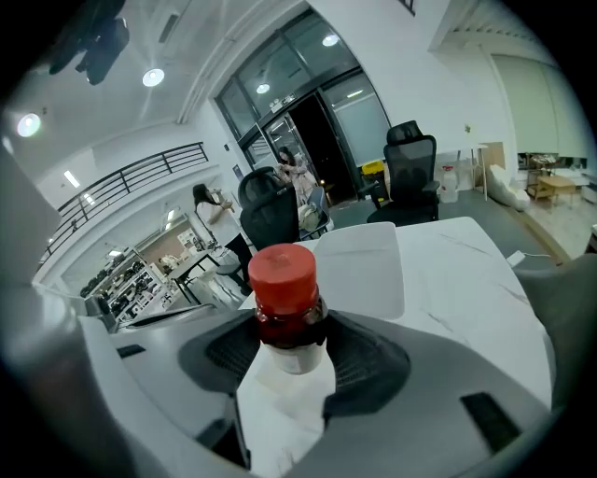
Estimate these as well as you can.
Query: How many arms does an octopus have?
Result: An octopus has eight arms.
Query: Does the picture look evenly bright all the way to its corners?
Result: No, the corners fade to black around a rounded wide-angle view.
Query: Quick one: depth of the surface at (x=341, y=155)?
Result: 253.7 centimetres
Query: how far away is the point at (x=363, y=266) from the camera in this shot
Result: 24.0 centimetres
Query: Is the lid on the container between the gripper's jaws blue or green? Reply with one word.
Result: Red
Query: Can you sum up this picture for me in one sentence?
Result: A gripper's jaws are around a capped bottle above a white table, in a bright room with office chairs, two people in the background and a railed upper level.
